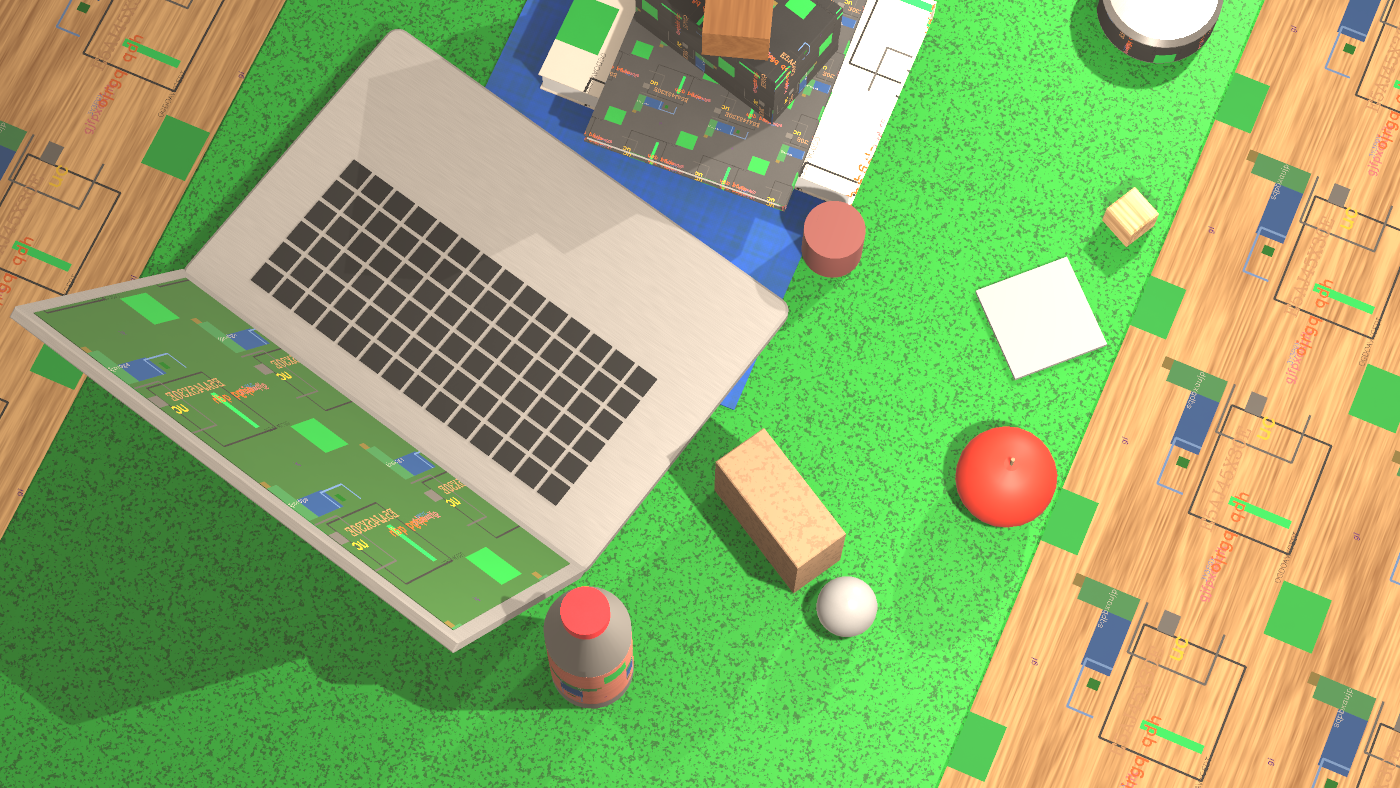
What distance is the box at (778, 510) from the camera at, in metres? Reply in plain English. It's roughly 1.87 m from the lens.
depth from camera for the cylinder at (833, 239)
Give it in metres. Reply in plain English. It's about 1.96 m away.
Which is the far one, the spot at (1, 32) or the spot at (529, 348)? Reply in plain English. The spot at (1, 32).
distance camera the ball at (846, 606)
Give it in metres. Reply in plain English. The camera is 1.88 m from the ball at (846, 606).
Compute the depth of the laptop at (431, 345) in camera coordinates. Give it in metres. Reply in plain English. Looks like 1.96 m.
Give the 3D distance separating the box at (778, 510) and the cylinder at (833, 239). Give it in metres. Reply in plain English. It's about 0.20 m.
